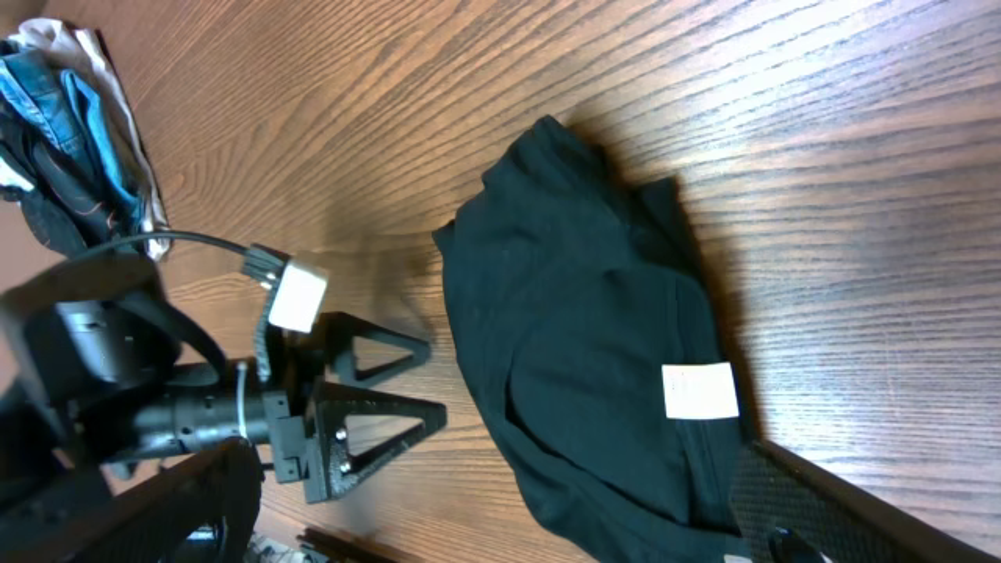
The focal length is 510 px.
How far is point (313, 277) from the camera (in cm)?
29.4
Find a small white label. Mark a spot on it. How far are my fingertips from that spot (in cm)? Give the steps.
Where the fingertips would meet: pixel (494, 465), depth: about 9.5 cm
Small white label: pixel (699, 393), depth: about 25.2 cm
Ahead = object depth - fingertip depth = 25.2 - 9.5 = 15.7 cm
Right of the fingertips: about 10.2 cm
Down from the fingertips: about 2.2 cm
Distance = sqrt(ahead^2 + right^2 + down^2) = sqrt(15.7^2 + 10.2^2 + 2.2^2) = 18.9 cm
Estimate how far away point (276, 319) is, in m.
0.29
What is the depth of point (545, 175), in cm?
26.6
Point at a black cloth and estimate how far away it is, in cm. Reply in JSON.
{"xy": [579, 302], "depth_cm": 27.8}
